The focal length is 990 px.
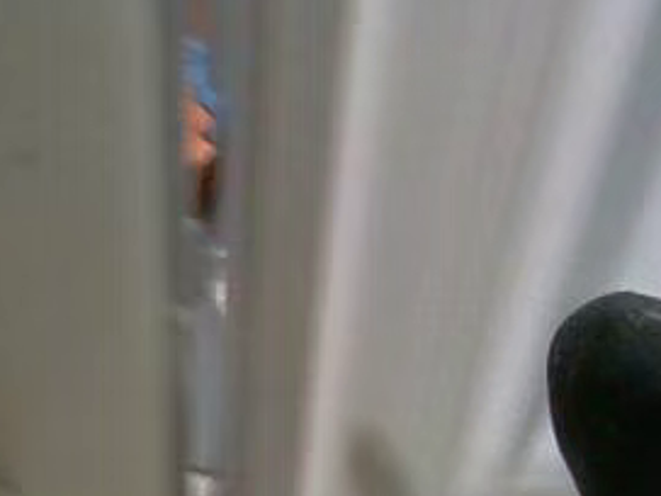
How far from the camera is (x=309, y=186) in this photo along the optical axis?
11.73 inches

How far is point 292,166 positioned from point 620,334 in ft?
0.672

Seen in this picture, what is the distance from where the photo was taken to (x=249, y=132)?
28.6 centimetres

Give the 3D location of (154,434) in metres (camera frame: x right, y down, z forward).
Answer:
(-0.069, 0.073, 0.384)

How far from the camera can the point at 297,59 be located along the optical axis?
10.69 inches

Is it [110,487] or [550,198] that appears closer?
[550,198]

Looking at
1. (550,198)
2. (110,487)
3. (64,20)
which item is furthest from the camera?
(110,487)

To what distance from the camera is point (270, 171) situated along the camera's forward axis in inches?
11.59

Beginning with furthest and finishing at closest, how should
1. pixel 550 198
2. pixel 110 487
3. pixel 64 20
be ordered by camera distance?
pixel 110 487, pixel 64 20, pixel 550 198

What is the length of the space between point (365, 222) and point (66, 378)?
0.152 meters

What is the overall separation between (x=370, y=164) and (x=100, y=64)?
0.083 meters

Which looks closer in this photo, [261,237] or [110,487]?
[261,237]

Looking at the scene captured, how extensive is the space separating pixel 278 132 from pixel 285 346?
0.088 m

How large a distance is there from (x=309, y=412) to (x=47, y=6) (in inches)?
6.59

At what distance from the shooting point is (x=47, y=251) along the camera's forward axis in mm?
338

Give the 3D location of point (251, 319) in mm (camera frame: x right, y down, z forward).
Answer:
(-27, 24, 334)

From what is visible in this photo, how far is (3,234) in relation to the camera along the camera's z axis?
1.115 feet

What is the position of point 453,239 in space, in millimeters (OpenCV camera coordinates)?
(31, -2, 261)

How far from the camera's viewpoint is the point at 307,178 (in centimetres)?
29.6

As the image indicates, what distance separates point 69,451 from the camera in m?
0.408

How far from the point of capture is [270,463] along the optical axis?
38.0 cm

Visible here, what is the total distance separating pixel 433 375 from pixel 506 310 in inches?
2.15
